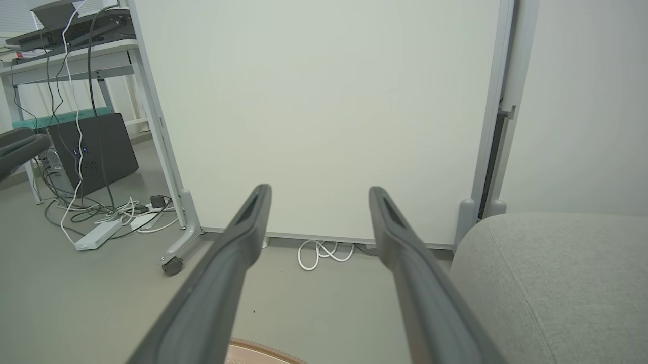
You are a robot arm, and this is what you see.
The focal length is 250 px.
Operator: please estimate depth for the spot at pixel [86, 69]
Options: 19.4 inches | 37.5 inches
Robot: 37.5 inches
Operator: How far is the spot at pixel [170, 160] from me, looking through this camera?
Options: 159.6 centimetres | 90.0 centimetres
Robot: 90.0 centimetres
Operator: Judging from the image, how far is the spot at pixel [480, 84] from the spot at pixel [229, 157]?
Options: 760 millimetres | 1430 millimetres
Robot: 760 millimetres
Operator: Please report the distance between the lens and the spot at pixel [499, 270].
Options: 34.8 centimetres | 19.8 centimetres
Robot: 34.8 centimetres
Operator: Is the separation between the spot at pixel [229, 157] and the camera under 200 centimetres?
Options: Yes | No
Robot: Yes
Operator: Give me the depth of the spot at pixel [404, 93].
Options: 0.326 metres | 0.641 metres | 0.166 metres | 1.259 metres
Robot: 0.641 metres
